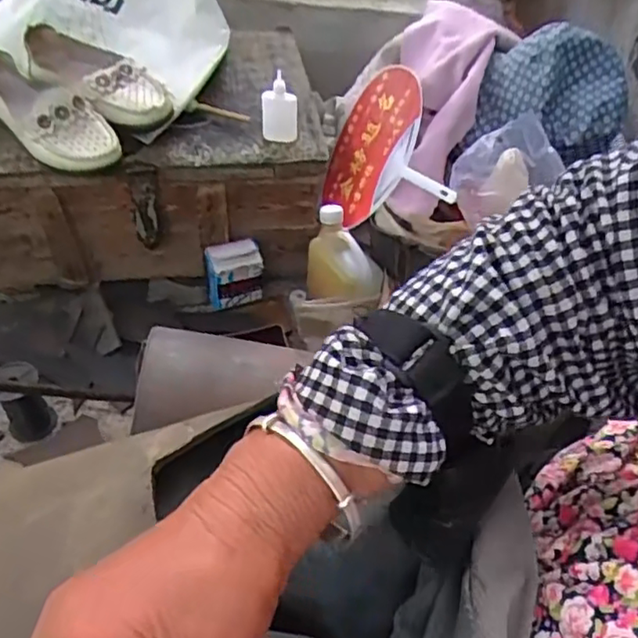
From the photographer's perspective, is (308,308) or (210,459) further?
(308,308)

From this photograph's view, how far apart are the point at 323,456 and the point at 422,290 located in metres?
0.087

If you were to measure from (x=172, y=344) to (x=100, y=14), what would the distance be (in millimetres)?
552

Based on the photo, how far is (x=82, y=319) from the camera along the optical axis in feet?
2.755

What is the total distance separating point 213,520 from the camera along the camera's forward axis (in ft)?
0.725

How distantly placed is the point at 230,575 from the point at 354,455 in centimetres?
6.1

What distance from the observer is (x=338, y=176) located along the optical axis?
33.02 inches

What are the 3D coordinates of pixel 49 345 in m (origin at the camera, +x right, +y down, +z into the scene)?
(-0.360, 0.036, 0.836)

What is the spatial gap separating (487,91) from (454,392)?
54.8cm

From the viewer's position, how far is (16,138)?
30.98 inches

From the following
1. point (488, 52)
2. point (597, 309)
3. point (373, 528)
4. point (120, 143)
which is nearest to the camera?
point (597, 309)

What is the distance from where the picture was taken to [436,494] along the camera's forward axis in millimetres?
261

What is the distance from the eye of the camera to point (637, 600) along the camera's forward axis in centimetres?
22.6

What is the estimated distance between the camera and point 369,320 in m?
0.270

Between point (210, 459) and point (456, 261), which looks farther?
point (210, 459)

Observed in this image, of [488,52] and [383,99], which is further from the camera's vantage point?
[383,99]

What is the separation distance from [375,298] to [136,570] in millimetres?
597

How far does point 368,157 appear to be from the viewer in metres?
0.790

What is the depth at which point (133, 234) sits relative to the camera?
832 millimetres

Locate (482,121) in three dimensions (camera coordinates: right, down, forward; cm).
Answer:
(18.6, -22.4, 71.8)

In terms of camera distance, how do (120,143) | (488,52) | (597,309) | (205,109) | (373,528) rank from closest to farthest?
(597,309), (373,528), (488,52), (120,143), (205,109)

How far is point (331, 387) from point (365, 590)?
13.2cm

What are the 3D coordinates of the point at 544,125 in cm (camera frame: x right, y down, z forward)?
(23.7, -20.3, 66.2)
